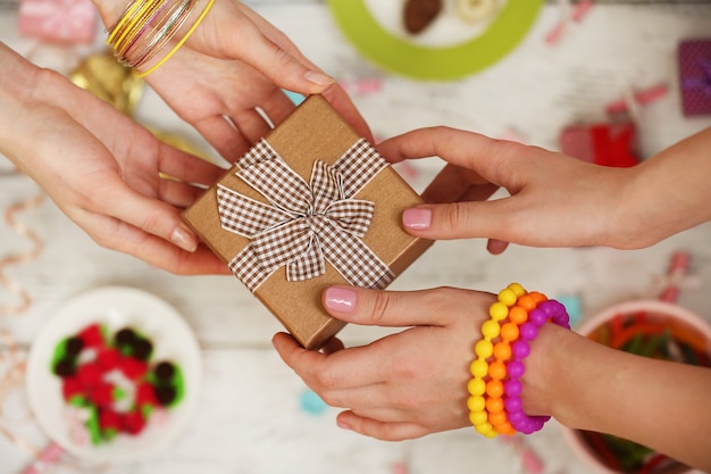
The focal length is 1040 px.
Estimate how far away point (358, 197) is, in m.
0.522
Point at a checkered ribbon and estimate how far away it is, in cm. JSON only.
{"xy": [303, 218], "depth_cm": 51.9}
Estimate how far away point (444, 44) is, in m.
0.667
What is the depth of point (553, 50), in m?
0.673
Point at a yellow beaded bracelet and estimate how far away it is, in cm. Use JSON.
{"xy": [494, 369], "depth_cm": 48.5}
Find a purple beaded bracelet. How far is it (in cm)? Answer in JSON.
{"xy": [519, 366], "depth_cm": 48.2}
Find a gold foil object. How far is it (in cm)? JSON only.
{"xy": [109, 81], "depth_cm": 65.0}
